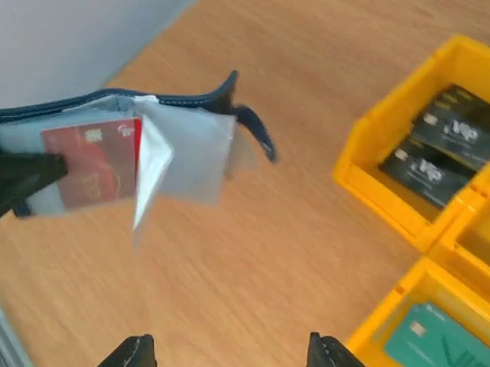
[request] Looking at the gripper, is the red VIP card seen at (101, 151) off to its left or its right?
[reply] left
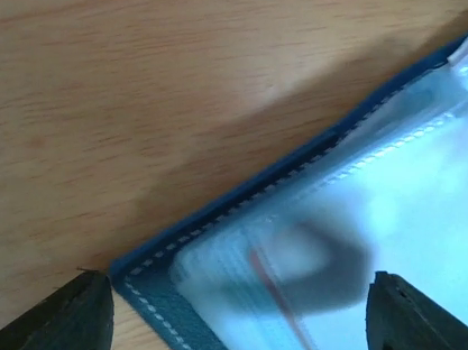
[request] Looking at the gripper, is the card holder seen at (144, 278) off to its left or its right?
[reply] left
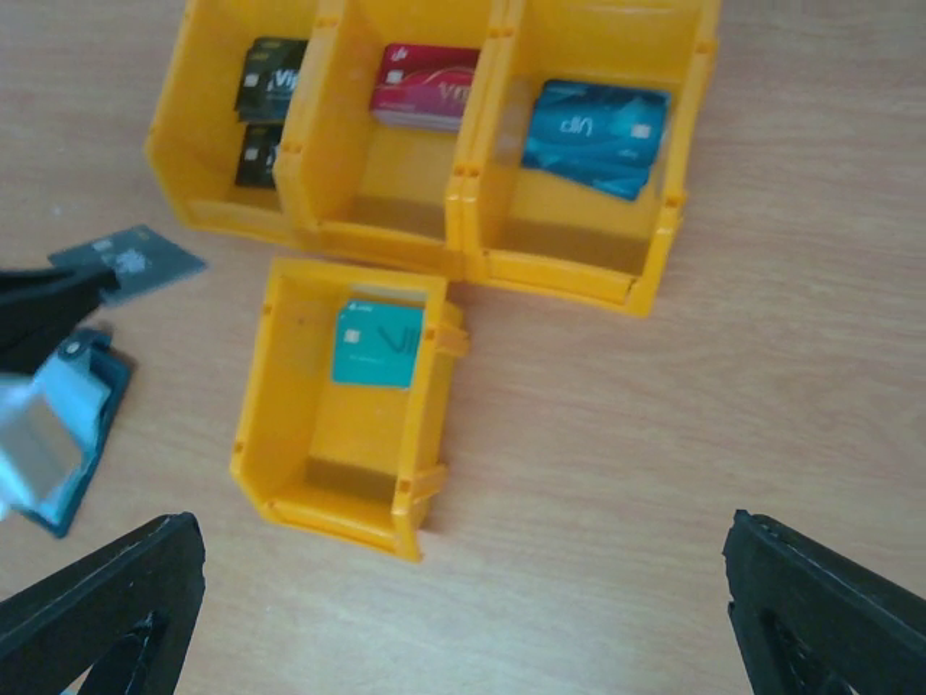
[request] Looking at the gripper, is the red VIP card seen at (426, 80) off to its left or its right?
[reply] left
